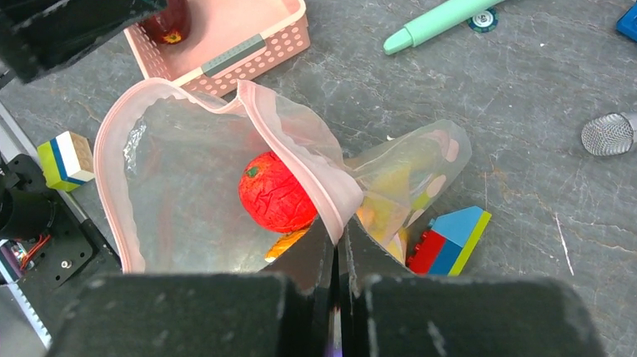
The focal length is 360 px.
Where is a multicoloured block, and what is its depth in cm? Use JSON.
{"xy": [63, 152], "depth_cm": 47.3}
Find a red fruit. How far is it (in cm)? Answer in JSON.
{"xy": [167, 26], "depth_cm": 47.7}
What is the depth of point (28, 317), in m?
0.452
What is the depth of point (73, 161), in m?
0.467
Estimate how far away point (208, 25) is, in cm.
52.8
